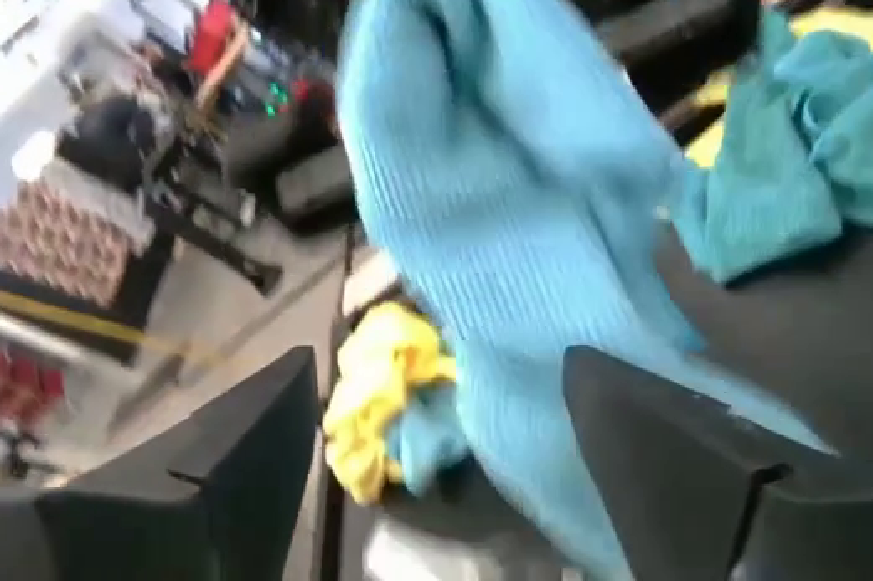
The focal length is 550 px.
How much must you move, and which ways, to put your fingers on the blue towel at (818,164)? Report lengths in centimeters. Answer in JSON. Count right and down and forward as positive. -> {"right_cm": 29.2, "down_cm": -0.5, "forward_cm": 29.3}
